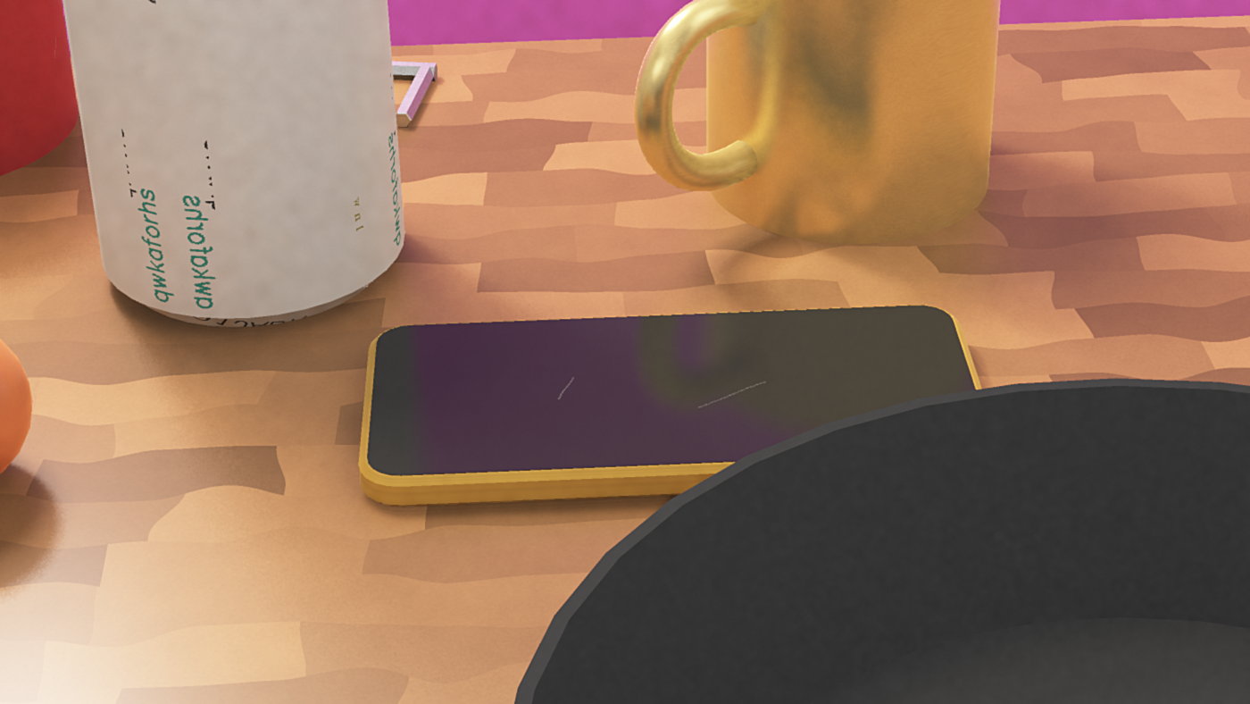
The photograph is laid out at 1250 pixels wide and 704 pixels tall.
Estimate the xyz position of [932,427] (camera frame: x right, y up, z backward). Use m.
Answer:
(0.062, -0.015, -0.483)

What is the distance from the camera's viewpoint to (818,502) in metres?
0.472

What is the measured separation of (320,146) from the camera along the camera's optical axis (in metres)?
0.581

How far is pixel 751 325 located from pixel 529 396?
0.062 meters

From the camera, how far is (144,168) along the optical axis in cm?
57.9

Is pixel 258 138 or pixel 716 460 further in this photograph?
pixel 258 138

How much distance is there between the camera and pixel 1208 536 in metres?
0.486

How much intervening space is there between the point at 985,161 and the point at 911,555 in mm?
198

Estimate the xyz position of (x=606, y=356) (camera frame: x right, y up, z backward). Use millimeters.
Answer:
(-4, -1, -572)

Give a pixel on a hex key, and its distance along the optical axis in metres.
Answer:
[415, 89], 0.713 metres

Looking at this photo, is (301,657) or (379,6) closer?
(301,657)

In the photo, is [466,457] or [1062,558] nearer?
[1062,558]

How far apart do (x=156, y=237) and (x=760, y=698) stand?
214mm

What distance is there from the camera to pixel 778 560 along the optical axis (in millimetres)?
466

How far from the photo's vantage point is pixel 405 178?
674 mm

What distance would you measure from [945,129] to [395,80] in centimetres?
18.9

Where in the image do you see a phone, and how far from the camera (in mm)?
[630,397], 556 mm

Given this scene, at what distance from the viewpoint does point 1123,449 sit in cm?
48.8

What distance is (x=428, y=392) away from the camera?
0.560m
